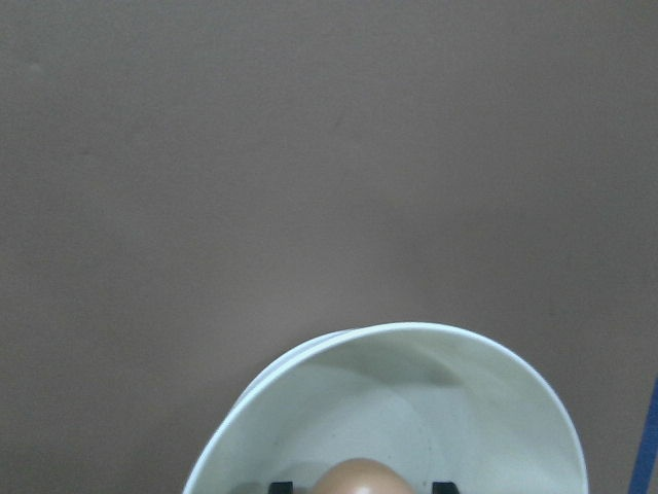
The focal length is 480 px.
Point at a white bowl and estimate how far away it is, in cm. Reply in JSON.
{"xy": [433, 400], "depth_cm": 17.7}
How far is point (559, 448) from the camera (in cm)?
14.7
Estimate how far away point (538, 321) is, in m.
0.191
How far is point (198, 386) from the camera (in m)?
0.158
